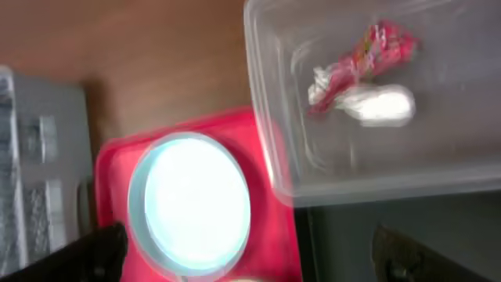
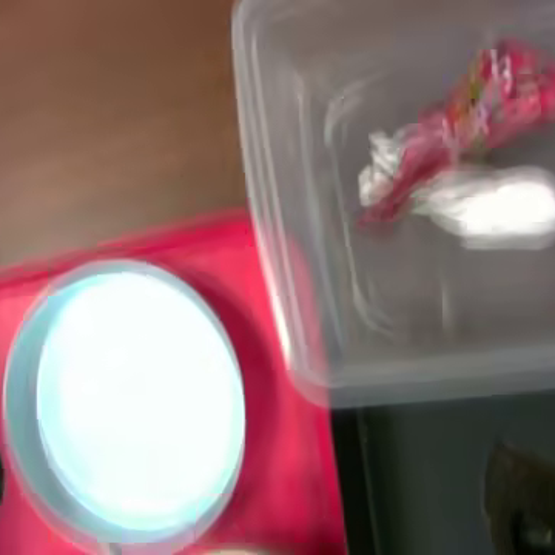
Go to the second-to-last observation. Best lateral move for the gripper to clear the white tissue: left.
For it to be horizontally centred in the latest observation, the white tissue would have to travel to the left.
